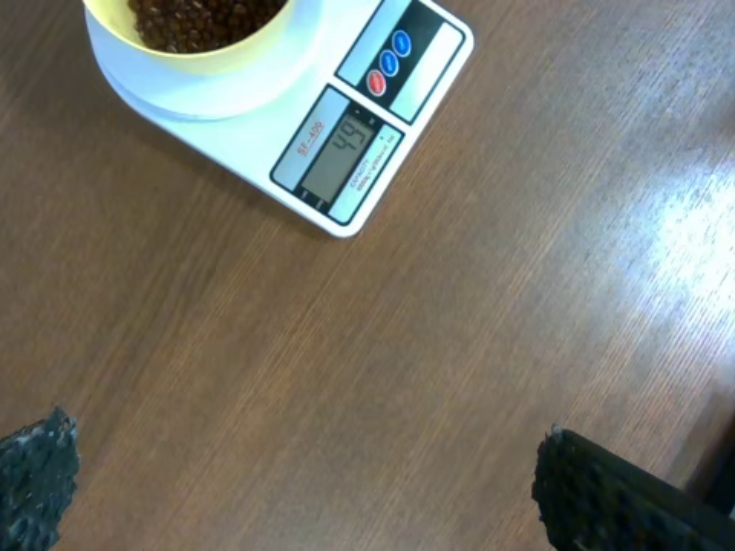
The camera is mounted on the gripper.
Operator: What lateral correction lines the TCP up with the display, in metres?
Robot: right by 0.02 meters
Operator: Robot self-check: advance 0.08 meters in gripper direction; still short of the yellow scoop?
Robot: yes
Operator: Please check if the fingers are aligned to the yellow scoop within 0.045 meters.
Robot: no
